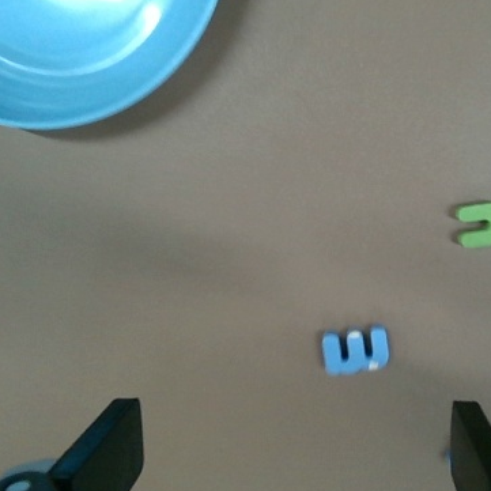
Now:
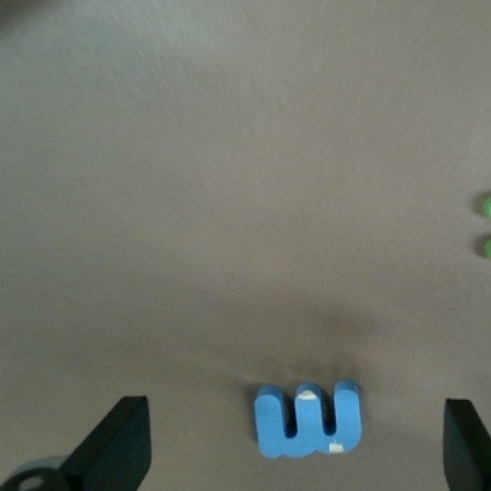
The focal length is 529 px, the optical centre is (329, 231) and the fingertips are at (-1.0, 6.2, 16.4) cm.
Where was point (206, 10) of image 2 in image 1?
[279, 104]
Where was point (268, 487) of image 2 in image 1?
[332, 394]
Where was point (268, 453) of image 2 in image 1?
[331, 372]
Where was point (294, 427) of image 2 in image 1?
[346, 355]
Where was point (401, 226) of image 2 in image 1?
[406, 228]
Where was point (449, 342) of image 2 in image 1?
[439, 296]
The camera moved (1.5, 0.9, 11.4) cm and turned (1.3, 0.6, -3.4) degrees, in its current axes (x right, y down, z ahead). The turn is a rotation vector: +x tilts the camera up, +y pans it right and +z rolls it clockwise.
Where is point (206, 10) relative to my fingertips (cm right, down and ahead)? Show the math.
In image 1: (279, 104)
Lens distortion: small
With the camera's turn undone = (279, 104) rotated by (-1.3, -0.6, 3.4) degrees = (281, 114)
Shift in y = 114 − 10 = 104 px
Pixels from centre = 114 − 231 = -117 px
Depth = (focal length × move down − pixels from centre × move ahead) / shift = (529 × 0.9 − (-117) × 11.4) / 104 = (476.1 − (-1333.8)) / 104 = 1809.9 / 104 = 17.4 cm
Right of the camera = (x − centre x) × depth / focal length = (206 − 329) × 17.4 / 529 = -4.0 cm
Down from the camera = (y − centre y) × depth / focal length = (10 − 231) × 17.4 / 529 = -7.3 cm
From the fingertips = (right, down, depth) − fingertips = (-4.0, -7.3, 17.4) − (-1.0, 6.2, 16.4) = (-3.0, -13.5, 1.0) cm
Between the fingers? no
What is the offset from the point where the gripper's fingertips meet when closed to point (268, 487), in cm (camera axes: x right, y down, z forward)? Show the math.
In image 1: (332, 394)
Lens distortion: small
With the camera's turn undone = (332, 394) rotated by (-1.3, -0.6, 3.4) degrees = (316, 407)
Shift in y = 407 − 487 = -80 px
Pixels from centre = 407 − 231 = 176 px
Depth = (focal length × move down − pixels from centre × move ahead) / shift = (529 × 0.9 − 176 × 11.4) / (-80) = (476.1 − 2006.4) / (-80) = -1530.3 / (-80) = 19.1 cm
Right of the camera = (x − centre x) × depth / focal length = (268 − 329) × 19.1 / 529 = -2.2 cm
Down from the camera = (y − centre y) × depth / focal length = (487 − 231) × 19.1 / 529 = 9.2 cm
From the fingertips = (right, down, depth) − fingertips = (-2.2, 9.2, 19.1) − (-1.0, 6.2, 16.4) = (-1.2, 3.0, 2.7) cm
Between the fingers? no
